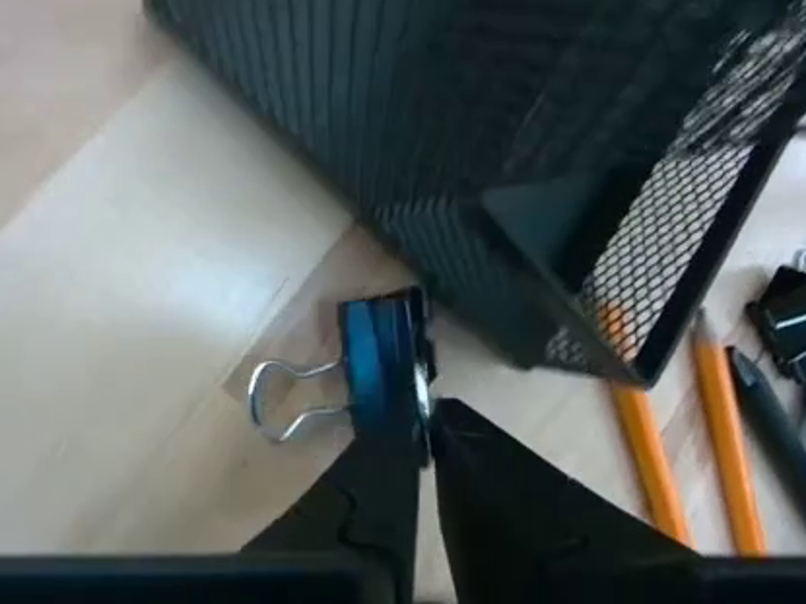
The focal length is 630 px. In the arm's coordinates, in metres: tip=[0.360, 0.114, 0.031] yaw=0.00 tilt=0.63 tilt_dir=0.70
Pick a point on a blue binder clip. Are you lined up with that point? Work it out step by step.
Blue binder clip: pixel (381, 364)
Where the gripper would land, going straight down: (366, 412)
Error right in the picture ≈ -0.002 m
Error up in the picture ≈ 0.010 m
Picture right, in the arm's axes = (cos(yaw), sin(yaw)) = (cos(0.00), sin(0.00)) = (1.000, 0.000)
Picture up, in the arm's axes = (-sin(yaw), cos(yaw)) = (0.000, 1.000)
Move = error right × picture right + error up × picture up = -0.002 × (1.000, 0.000) + 0.010 × (0.000, 1.000) = (-0.002, 0.010) m
New position = tip + move = (0.360, 0.114) + (-0.002, 0.010) = (0.358, 0.124) m
Length of the move = √((-0.002)² + 0.010²) = 0.010 m
Lined up (within 0.02 m)? 0.010 < 0.02, so yes
